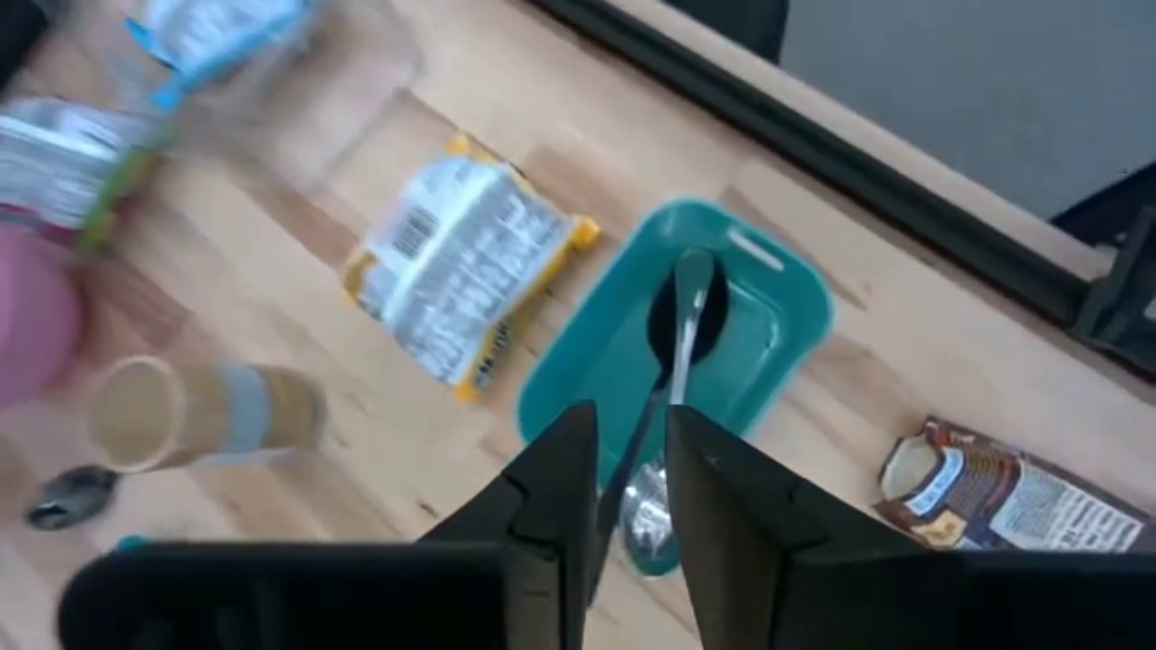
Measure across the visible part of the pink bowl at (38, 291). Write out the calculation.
Physical size: about 10.3 cm
Edge pixels: (40, 242), (40, 389)
Size in the image = 389 - 242 = 147 px
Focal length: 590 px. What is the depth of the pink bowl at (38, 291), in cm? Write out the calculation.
Depth = focal length * physical size / size in the image = 590 * 10.3 / 147 = 41.3 cm
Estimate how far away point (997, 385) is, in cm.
30.5
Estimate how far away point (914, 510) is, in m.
0.280
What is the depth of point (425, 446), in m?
0.371
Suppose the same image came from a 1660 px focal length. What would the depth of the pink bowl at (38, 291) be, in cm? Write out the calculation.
Depth = focal length * physical size / size in the image = 1660 * 10.3 / 147 = 116.3 cm
